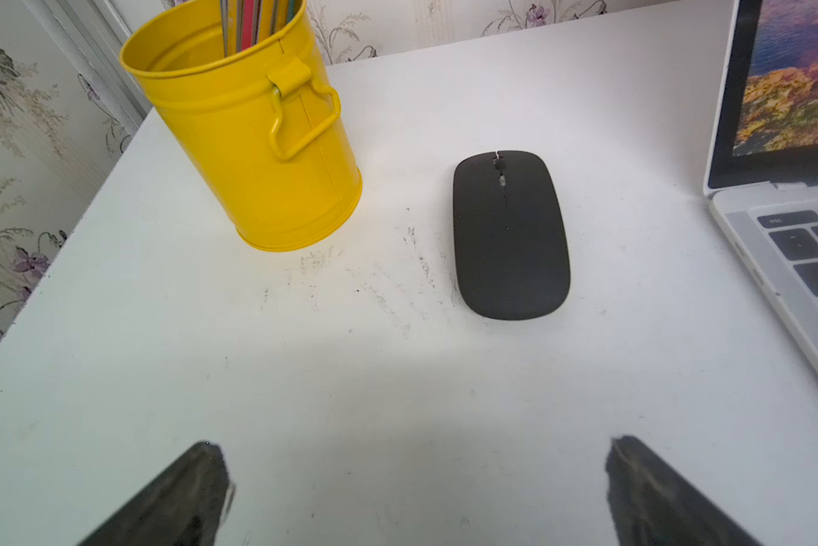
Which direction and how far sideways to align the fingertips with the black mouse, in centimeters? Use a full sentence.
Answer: Taken left-right from the claw, the black mouse is located 4.7 cm right.
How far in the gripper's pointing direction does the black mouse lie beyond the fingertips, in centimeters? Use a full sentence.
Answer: Ignoring sideways offset, the black mouse is ahead of the fingertips along the gripper's axis by 10.8 cm.
